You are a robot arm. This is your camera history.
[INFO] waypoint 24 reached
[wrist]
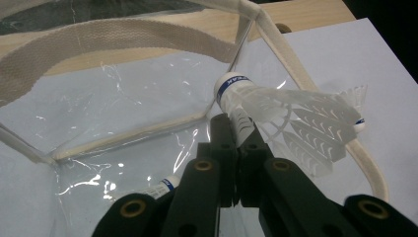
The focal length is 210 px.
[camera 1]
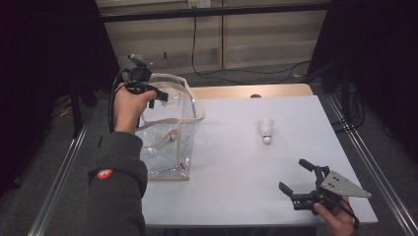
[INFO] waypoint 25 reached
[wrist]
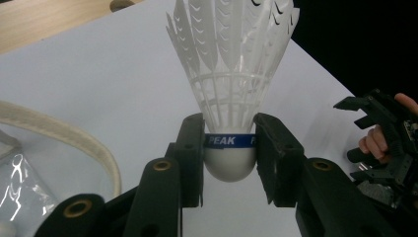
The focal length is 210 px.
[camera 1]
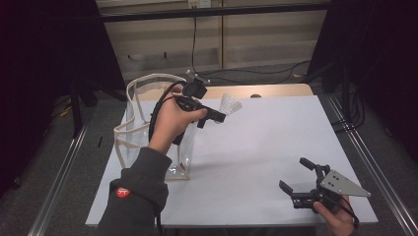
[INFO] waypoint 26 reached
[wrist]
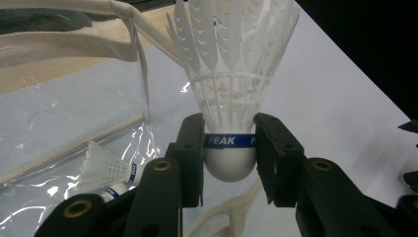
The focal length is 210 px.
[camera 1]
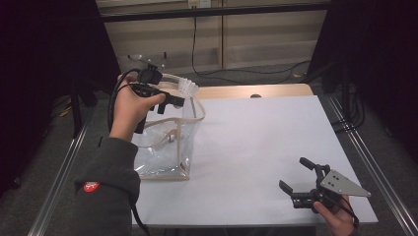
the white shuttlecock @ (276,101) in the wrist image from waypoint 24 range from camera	12.1 cm
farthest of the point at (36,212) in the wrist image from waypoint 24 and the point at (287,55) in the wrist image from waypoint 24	The point at (36,212) in the wrist image from waypoint 24
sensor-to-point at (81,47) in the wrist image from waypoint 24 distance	15.0 cm
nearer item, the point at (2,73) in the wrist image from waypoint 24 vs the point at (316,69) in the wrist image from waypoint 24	The point at (2,73) in the wrist image from waypoint 24
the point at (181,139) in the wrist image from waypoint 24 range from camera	30.7 cm
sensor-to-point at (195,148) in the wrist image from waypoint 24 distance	30.6 cm
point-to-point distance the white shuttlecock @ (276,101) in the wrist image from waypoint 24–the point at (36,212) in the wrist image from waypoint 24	29.0 cm
